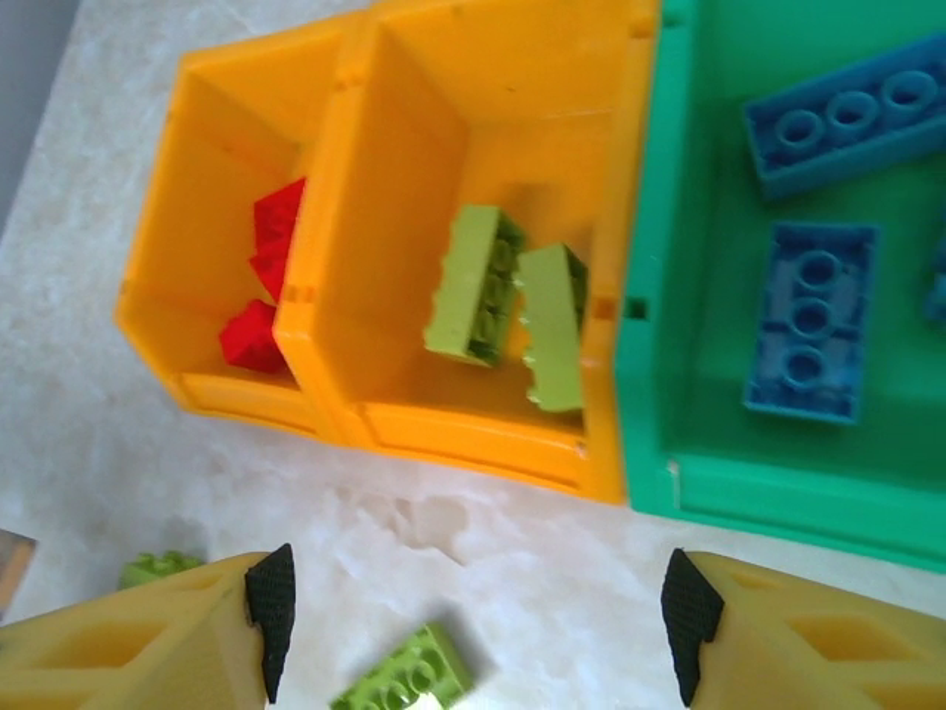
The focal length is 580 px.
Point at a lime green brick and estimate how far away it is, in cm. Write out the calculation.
Location: (475, 299)
Edge pixels: (459, 358), (497, 208)
Size in the image = sqrt((497 - 459)**2 + (358 - 208)**2) = 155 px
Real size ~ 6.4 cm
Distance = focal length * real size / size in the image = 580 * 6.4 / 155 = 23.9 cm
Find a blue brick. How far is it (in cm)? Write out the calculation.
Location: (868, 117)
Edge pixels: (841, 70), (871, 169)
Size in the image = sqrt((871 - 841)**2 + (169 - 70)**2) = 103 px
Real size ~ 3.5 cm
Distance = focal length * real size / size in the image = 580 * 3.5 / 103 = 19.7 cm
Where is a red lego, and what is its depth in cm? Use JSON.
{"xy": [247, 340], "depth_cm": 29.4}
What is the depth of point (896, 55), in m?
0.19
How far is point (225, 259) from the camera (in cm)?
31.5
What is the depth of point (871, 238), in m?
0.18
